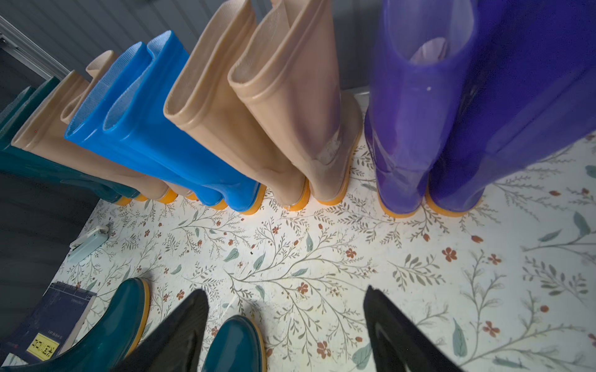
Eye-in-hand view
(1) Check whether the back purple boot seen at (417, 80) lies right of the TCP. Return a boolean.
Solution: True
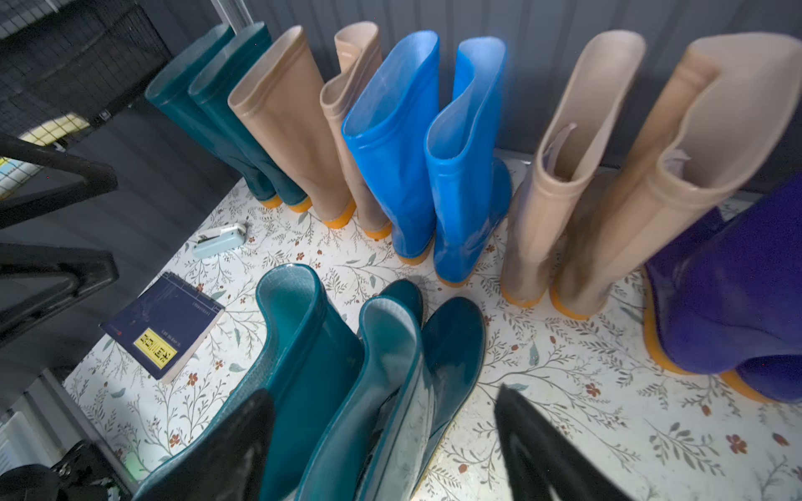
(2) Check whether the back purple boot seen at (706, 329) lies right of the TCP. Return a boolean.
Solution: True
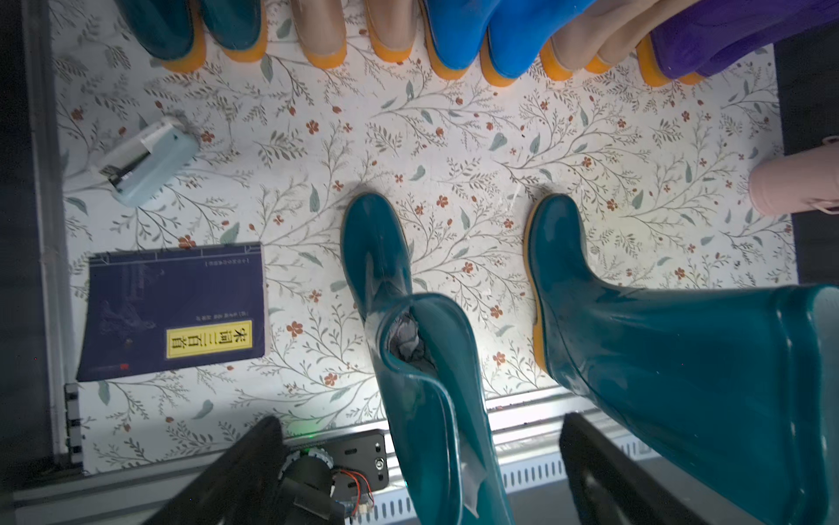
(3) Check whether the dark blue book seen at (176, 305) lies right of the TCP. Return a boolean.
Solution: False
